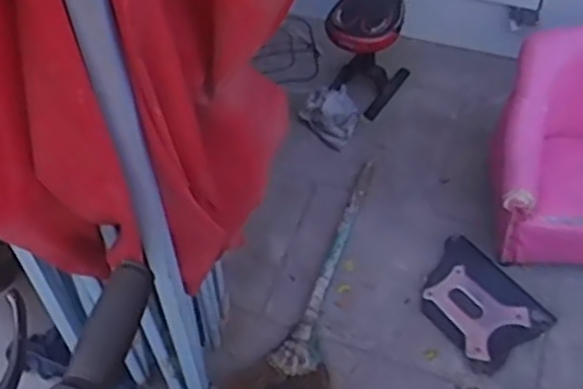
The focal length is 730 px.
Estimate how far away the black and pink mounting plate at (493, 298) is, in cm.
161.9
